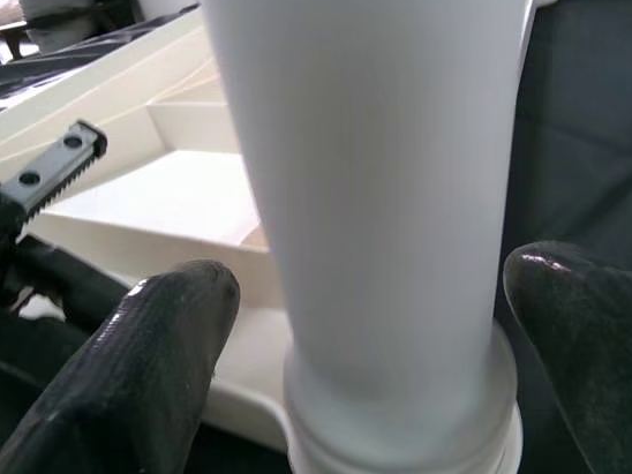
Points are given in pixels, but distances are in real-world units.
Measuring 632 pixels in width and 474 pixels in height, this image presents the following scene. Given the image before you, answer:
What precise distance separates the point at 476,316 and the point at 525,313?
0.02m

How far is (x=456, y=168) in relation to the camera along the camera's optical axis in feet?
0.20

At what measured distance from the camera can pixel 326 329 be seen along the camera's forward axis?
0.08 metres

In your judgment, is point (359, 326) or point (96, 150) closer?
point (359, 326)

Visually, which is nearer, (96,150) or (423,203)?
(423,203)

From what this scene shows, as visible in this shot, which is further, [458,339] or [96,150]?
[96,150]

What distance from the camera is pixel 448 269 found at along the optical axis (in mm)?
67

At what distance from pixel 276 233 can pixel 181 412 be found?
3.0 centimetres

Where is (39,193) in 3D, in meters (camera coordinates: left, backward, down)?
(0.085, -0.145, -0.014)

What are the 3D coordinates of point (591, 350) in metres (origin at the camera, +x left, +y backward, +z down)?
(-0.043, -0.072, 0.018)

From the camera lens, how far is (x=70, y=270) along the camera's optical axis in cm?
16.4

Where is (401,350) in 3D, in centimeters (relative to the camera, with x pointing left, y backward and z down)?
(-1.4, -7.4, 1.8)

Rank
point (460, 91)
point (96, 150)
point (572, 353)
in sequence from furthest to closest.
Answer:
point (96, 150) → point (572, 353) → point (460, 91)

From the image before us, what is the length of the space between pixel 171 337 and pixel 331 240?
0.03 meters

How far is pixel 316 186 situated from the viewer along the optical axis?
6.3 cm

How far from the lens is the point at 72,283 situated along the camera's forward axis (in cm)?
16.3

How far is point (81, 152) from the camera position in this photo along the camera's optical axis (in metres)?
0.16

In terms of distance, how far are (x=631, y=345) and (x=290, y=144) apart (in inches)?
2.20

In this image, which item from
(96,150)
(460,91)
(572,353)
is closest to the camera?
(460,91)

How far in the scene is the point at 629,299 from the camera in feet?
0.23

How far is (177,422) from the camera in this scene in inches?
2.70

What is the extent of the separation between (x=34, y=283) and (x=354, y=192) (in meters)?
0.14
